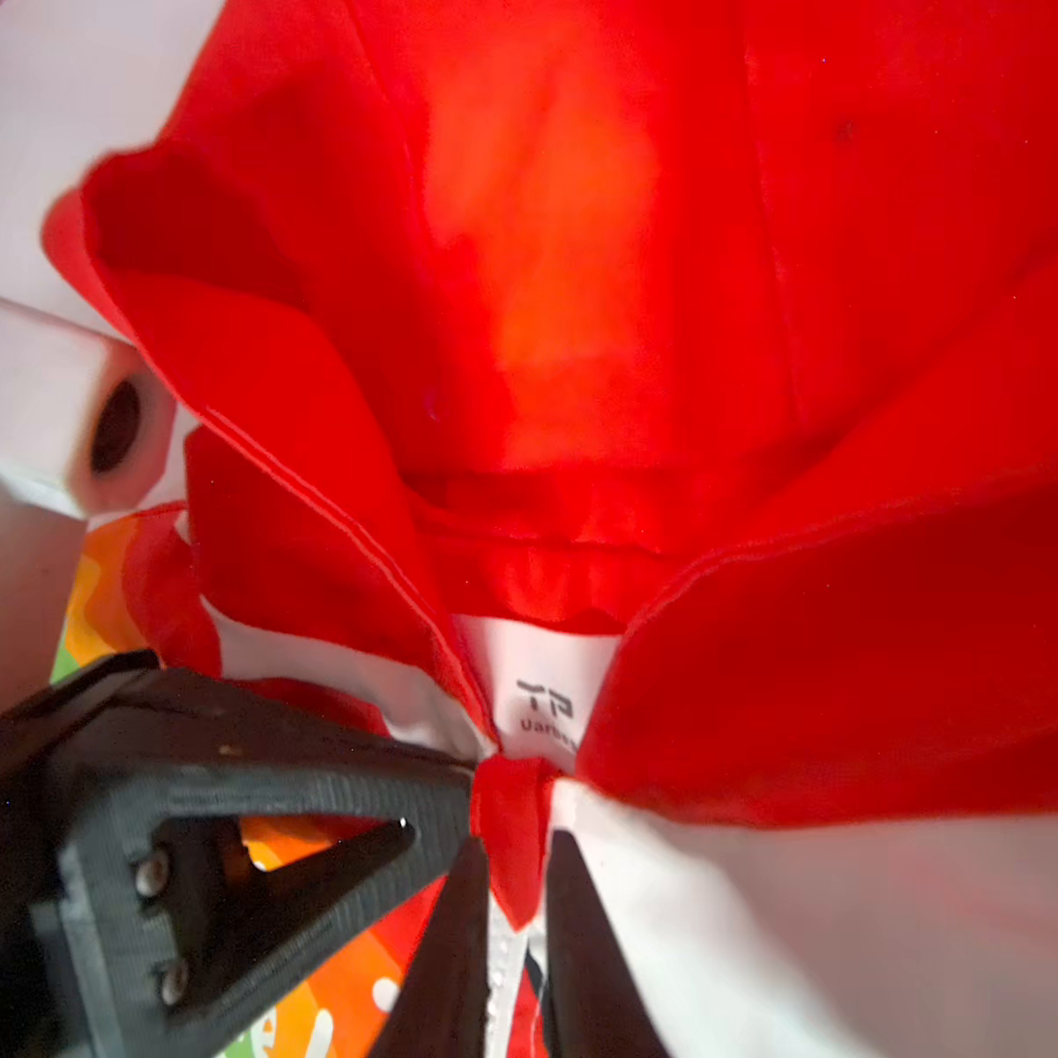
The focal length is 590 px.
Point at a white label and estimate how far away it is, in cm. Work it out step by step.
Location: (540, 670)
Edges: (518, 758), (538, 627)
Apparent size = √((538 − 518)² + (758 − 627)²) = 133 px
Real size ≈ 3.0 cm
Distance from the camera = focal length × real size / apparent size = 590 × 3.0 / 133 = 13.3 cm
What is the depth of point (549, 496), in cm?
12.0
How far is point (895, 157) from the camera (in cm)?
8.5
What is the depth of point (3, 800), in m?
0.100
